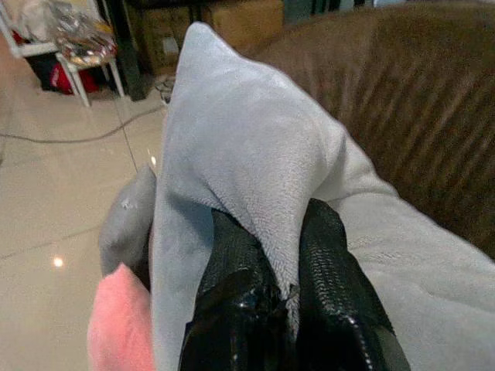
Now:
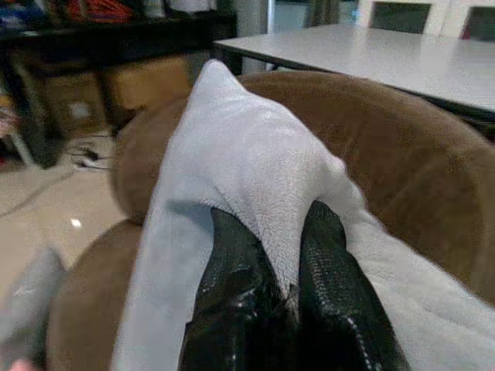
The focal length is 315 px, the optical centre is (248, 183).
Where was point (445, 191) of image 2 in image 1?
out of view
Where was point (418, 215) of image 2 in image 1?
out of view
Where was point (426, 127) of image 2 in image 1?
out of view
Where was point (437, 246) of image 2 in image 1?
out of view
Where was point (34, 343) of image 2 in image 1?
[136, 253]
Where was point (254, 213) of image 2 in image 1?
moved
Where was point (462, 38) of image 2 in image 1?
out of view
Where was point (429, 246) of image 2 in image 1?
out of view
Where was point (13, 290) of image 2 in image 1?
[119, 201]
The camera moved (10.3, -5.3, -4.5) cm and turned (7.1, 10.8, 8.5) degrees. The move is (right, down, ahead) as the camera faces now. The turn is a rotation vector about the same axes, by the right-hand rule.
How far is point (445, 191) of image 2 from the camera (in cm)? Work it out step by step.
Match in image 1: out of view, so can't triangulate
Estimated depth ~ 45.4 cm
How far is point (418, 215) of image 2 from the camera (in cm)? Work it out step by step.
Match in image 1: out of view, so can't triangulate
Estimated depth ~ 46.9 cm
